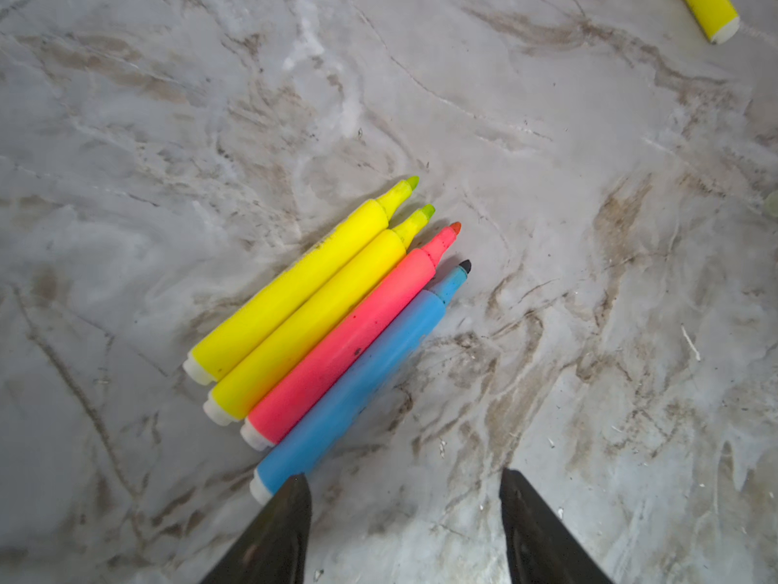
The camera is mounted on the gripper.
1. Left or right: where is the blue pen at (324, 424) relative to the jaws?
left
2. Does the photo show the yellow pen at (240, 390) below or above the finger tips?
In the photo, the yellow pen at (240, 390) is above the finger tips.
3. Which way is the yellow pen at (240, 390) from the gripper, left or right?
For the yellow pen at (240, 390), it's left.
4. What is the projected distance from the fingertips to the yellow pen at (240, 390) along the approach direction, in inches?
Estimated 1.4 inches.
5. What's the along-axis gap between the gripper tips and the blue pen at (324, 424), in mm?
That'd be 31 millimeters.
